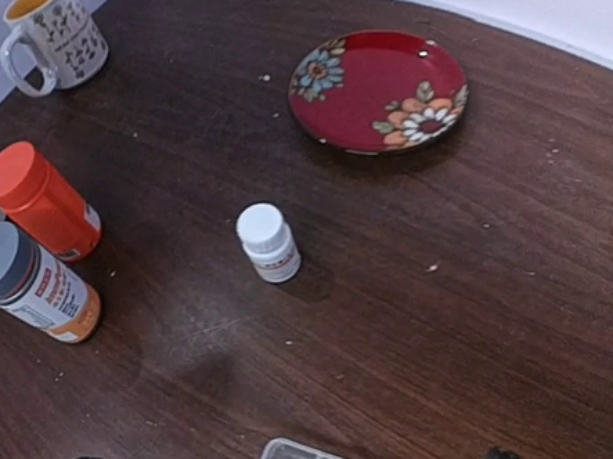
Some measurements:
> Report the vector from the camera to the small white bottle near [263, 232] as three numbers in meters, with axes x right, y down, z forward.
(-0.015, -0.003, 0.293)
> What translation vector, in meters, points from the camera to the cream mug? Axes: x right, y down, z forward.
(-0.258, -0.235, 0.427)
